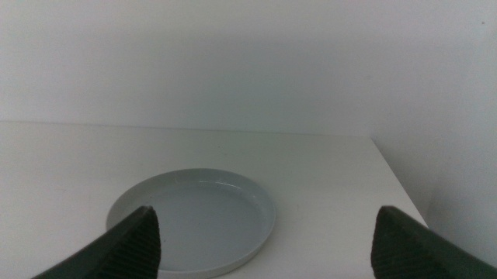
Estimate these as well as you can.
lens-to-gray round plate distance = 40.3 centimetres
